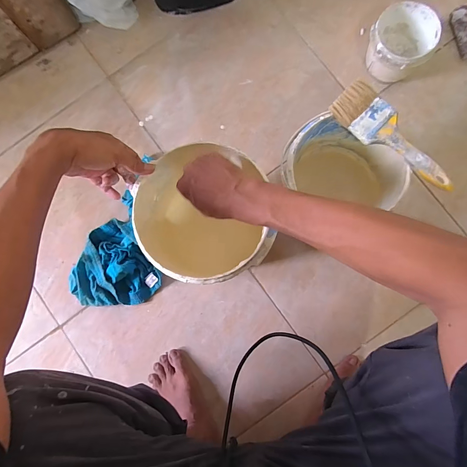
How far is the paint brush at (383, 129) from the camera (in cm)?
41.8
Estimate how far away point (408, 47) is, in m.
0.529
